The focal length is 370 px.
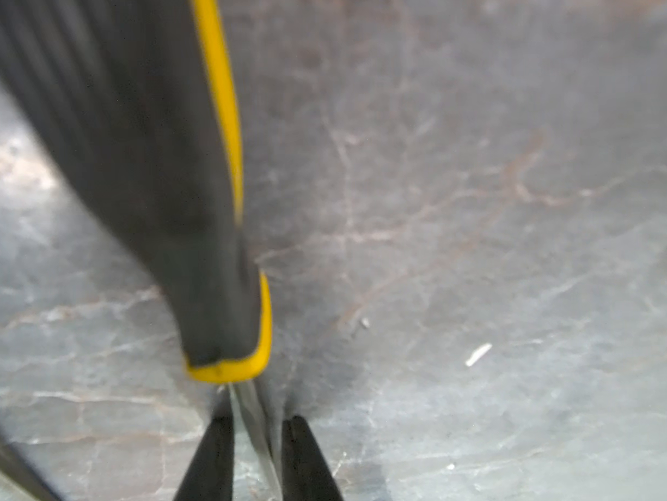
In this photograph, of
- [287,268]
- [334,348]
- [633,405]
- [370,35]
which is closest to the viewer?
[370,35]

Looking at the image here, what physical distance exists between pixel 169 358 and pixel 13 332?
0.028 metres

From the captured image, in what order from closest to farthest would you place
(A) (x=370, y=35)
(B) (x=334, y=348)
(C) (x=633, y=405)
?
(A) (x=370, y=35)
(B) (x=334, y=348)
(C) (x=633, y=405)

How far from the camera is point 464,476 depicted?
174mm

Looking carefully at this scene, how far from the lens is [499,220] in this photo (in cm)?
6.8

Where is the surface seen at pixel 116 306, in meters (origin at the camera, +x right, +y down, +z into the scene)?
(-0.037, 0.009, 0.056)

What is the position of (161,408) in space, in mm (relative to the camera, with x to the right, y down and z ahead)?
(-40, 34, 81)

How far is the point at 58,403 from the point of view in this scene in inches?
2.73

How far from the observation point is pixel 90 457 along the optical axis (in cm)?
8.8

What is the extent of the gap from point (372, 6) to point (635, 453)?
23.9 cm

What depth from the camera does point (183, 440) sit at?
0.094 m

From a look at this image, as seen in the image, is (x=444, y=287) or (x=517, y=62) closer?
(x=517, y=62)

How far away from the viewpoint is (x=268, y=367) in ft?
0.265

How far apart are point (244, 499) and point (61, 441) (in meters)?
0.077

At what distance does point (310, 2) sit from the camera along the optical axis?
3.7cm

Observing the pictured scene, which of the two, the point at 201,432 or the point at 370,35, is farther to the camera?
the point at 201,432

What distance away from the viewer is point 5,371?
0.193 feet

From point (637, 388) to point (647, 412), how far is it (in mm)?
29

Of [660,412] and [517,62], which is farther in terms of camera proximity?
[660,412]

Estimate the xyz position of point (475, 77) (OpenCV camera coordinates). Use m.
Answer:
(0.017, -0.020, 0.049)

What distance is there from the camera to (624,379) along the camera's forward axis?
0.442ft

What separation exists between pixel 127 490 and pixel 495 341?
0.113 m
